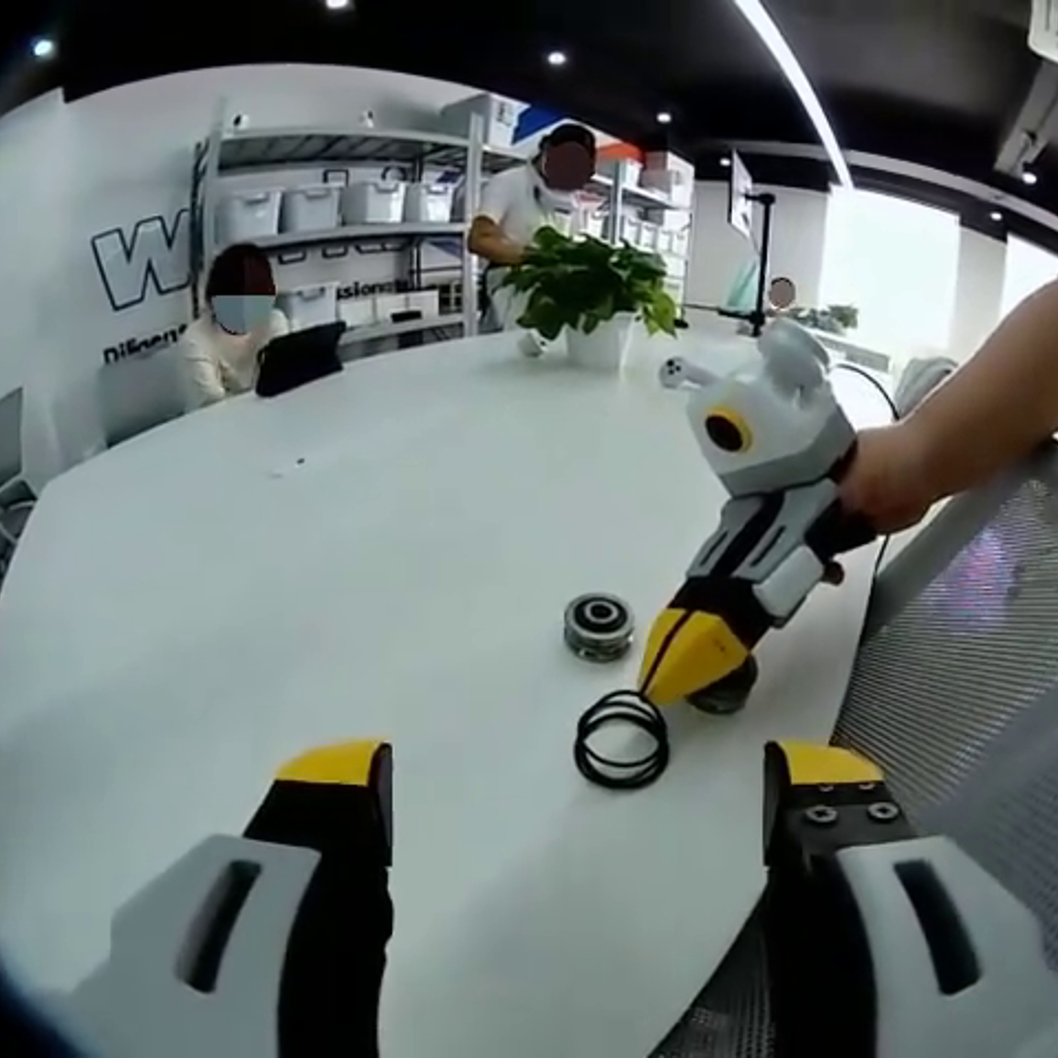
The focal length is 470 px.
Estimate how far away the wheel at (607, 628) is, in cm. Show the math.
Real size ≈ 4.1 cm
Opposite edges: (563, 628), (633, 628)
Size in pixels = 633 − 563 = 70 px
Depth = focal length × real size / size in pixels = 470 × 4.1 / 70 = 27.5 cm
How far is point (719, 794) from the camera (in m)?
0.20
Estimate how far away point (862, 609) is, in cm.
31.7
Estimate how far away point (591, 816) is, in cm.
18.4
